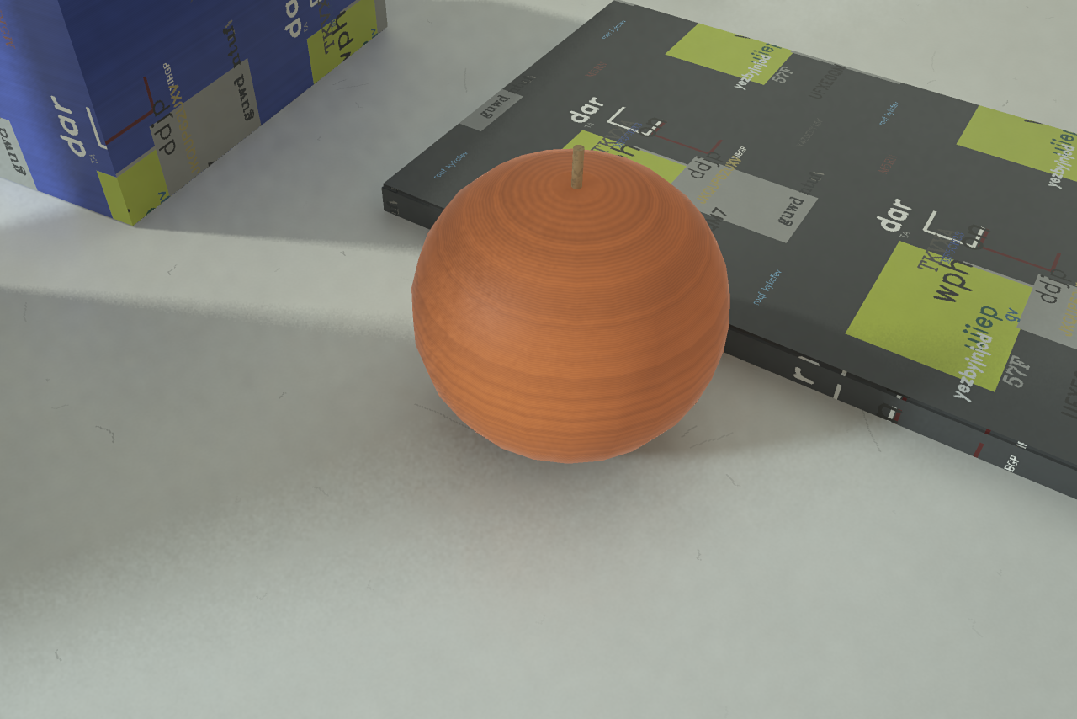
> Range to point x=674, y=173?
Looks like 34.3 centimeters.
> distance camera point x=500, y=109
Roughly 36.9 centimeters.
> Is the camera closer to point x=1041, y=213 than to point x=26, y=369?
nope
